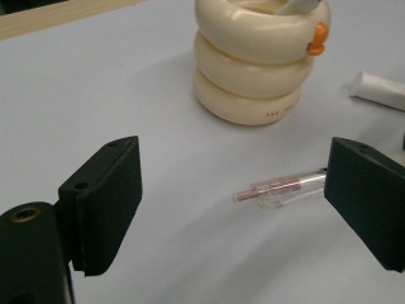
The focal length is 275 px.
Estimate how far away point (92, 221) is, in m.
0.071
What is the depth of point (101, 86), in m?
0.267
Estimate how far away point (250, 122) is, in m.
0.236
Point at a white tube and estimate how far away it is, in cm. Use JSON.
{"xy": [399, 95], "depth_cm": 26.9}
